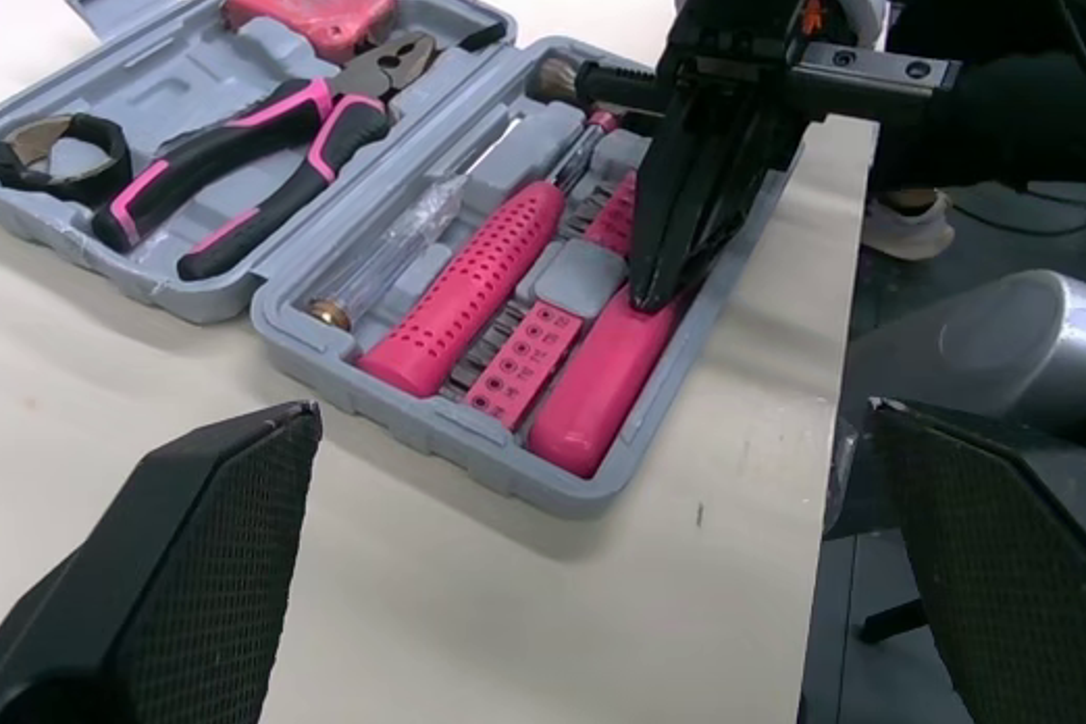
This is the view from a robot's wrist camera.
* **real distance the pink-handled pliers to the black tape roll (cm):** 9
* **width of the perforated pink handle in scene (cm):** 2
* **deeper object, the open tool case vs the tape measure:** tape measure
